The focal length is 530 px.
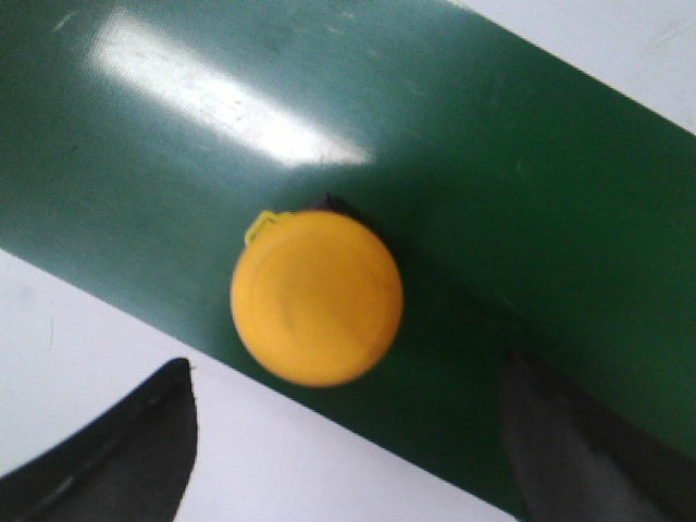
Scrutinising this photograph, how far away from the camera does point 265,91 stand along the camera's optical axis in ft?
0.614

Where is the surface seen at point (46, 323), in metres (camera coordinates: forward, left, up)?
(0.268, 0.148, -0.037)

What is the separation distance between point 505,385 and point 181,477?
0.067m

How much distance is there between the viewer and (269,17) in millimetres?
184

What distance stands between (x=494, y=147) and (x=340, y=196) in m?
0.056

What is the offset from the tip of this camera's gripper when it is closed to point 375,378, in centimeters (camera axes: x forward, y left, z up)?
(8.2, -0.9, -1.6)

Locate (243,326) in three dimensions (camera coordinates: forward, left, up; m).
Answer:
(0.131, 0.025, -0.019)

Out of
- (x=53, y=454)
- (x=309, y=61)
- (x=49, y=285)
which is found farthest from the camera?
(x=49, y=285)

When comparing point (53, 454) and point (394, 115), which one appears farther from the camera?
point (394, 115)

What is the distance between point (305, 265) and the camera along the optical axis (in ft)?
0.414

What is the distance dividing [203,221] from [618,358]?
0.158m

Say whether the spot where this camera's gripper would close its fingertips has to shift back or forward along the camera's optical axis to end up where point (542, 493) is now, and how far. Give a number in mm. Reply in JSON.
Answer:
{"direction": "back", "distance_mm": 19}

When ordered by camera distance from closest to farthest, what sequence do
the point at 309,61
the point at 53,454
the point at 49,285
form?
1. the point at 53,454
2. the point at 309,61
3. the point at 49,285

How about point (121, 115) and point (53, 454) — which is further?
point (121, 115)

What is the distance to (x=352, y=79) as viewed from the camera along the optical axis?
0.610 feet

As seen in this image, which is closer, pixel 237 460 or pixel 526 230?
pixel 526 230

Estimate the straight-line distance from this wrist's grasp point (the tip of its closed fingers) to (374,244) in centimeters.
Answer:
3.7

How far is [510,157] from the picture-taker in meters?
0.188

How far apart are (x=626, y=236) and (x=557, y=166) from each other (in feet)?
0.116

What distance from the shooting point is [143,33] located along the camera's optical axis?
18.5 cm

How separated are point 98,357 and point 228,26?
0.176m

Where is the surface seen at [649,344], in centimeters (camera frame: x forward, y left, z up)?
(19.5, -11.0, -3.5)

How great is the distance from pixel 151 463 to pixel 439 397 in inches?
5.06

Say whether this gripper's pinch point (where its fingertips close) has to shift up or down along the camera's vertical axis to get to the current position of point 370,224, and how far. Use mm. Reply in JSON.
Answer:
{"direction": "up", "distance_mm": 41}

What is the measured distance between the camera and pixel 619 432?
0.267 feet

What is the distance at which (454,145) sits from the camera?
0.188 m

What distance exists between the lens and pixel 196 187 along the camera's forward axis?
0.627 ft
